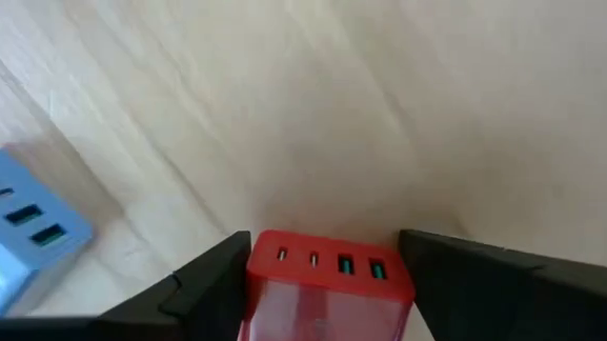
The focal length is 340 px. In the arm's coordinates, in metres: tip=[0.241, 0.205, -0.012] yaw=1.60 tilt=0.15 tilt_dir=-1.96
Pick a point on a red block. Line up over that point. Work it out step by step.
Red block: pixel (332, 293)
Where the gripper would land: (330, 246)
Error right in the image ≈ 0.002 m
Error up in the image ≈ 0.000 m
Image right, in the arm's axes = (cos(yaw), sin(yaw)) = (cos(1.60), sin(1.60)) = (-0.029, 1.000)
Image up, in the arm's axes = (-sin(yaw), cos(yaw)) = (-1.000, -0.029)
Move = error right × image right + error up × image up = 0.002 × (-0.029, 1.000) + 0.000 × (-1.000, -0.029) = (0.000, 0.002) m
Target = tip + move = (0.241, 0.205) + (0.000, 0.002) = (0.241, 0.207) m
Distance to move = √(0.000² + 0.002²) = 0.002 m
Lined up before the move (within 0.02 m)? 0.002 < 0.02, so yes
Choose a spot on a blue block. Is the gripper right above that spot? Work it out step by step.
Blue block: pixel (26, 235)
Where the gripper would land: (330, 246)
Error right in the image ≈ -0.091 m
Error up in the image ≈ 0.006 m
Image right, in the arm's axes = (cos(yaw), sin(yaw)) = (cos(1.60), sin(1.60)) = (-0.029, 1.000)
Image up, in the arm's axes = (-sin(yaw), cos(yaw)) = (-1.000, -0.029)
Move = error right × image right + error up × image up = -0.091 × (-0.029, 1.000) + 0.006 × (-1.000, -0.029) = (-0.003, -0.091) m
Target = tip + move = (0.241, 0.205) + (-0.003, -0.091) = (0.238, 0.114) m
Distance to move = √((-0.003)² + (-0.091)²) = 0.091 m
Lined up (within 0.02 m)? 0.091 ≥ 0.02, so no
